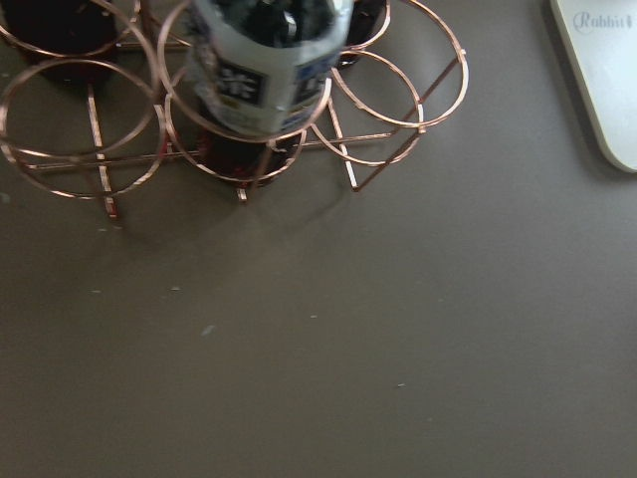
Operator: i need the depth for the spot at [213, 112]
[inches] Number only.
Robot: 9.3
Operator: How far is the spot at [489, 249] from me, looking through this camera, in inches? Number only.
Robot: 15.5
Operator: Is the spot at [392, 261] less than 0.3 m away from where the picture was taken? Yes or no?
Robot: No.
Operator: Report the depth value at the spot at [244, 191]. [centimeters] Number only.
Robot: 34.5
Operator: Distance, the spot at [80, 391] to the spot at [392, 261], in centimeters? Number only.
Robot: 23.5
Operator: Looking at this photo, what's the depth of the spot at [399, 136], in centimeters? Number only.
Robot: 39.4
